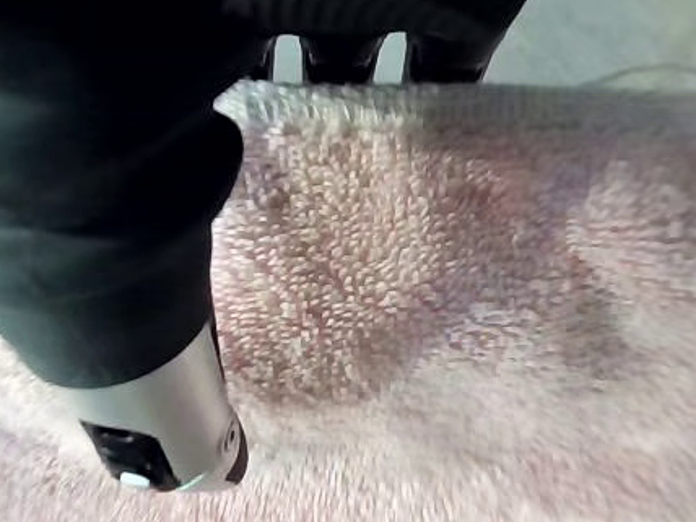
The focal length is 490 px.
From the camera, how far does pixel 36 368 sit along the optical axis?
7.1 centimetres

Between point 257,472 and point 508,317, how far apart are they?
98mm

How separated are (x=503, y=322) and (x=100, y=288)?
14.0 cm

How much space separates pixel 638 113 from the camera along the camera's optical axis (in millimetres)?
175

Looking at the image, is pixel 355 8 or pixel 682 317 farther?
pixel 682 317

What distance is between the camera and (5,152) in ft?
0.15

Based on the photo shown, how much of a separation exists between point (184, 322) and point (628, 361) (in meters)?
0.17

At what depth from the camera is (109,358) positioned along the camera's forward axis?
0.232ft

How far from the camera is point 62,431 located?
0.16m

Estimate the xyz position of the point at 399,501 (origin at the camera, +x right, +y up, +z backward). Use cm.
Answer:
(1.6, -8.1, -16.9)

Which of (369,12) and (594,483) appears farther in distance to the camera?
(594,483)

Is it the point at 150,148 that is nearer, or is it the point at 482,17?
the point at 150,148

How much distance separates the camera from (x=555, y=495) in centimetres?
17.8

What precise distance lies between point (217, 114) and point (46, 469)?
0.16 meters

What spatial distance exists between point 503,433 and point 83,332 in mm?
150

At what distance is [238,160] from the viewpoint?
0.07 m

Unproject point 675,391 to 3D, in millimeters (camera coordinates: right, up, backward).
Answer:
(115, -46, -190)

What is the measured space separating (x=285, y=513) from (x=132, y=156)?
147 mm

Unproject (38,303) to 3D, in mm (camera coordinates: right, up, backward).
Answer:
(-40, -5, -59)

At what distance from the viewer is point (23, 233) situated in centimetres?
5.3

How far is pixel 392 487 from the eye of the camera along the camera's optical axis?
16.9cm

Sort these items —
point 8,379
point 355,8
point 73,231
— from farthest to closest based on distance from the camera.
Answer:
point 8,379, point 355,8, point 73,231

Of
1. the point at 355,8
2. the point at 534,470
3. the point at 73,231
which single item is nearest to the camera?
the point at 73,231
